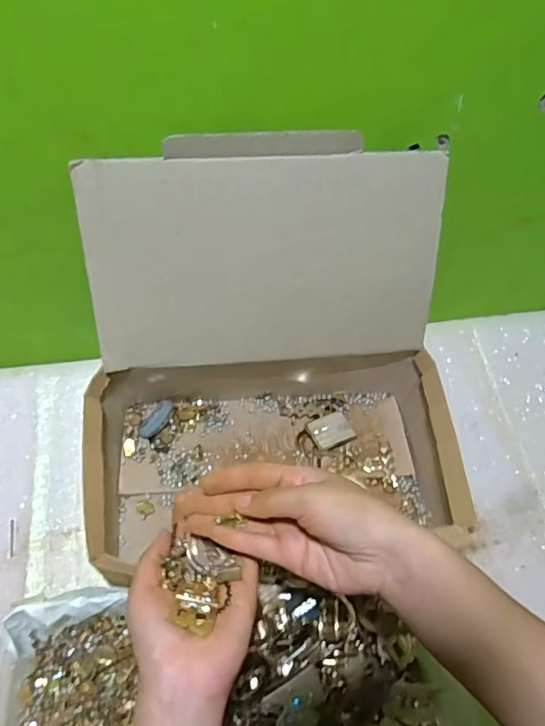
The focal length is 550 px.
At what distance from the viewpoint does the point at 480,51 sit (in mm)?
427

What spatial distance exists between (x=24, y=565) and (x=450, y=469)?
0.415m

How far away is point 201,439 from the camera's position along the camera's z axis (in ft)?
1.965

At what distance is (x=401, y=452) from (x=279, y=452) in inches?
5.16

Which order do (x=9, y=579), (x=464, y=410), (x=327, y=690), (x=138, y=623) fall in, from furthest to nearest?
(x=464, y=410), (x=9, y=579), (x=327, y=690), (x=138, y=623)

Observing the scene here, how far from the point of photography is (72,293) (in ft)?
1.719

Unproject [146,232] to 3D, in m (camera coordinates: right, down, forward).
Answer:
(-0.108, -0.112, 0.471)

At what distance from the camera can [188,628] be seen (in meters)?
0.335

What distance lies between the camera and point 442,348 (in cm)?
68.9

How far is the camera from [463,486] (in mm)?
480

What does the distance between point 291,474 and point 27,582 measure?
1.058ft

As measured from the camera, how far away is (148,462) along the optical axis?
58.0 cm

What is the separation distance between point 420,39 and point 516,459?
17.04 inches

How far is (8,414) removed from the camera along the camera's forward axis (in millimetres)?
615

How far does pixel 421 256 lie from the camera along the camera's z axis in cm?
50.1

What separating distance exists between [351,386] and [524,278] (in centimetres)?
25.4

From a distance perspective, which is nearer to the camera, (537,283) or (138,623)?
(138,623)

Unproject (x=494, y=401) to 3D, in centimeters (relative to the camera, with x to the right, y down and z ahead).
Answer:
(26.2, 4.6, 64.9)

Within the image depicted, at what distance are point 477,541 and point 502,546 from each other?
25 mm

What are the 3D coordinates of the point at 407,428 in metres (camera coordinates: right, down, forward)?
(0.152, 0.073, 0.615)

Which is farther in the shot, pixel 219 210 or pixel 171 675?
pixel 219 210

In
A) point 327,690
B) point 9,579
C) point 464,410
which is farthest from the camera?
point 464,410

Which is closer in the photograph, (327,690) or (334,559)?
(334,559)
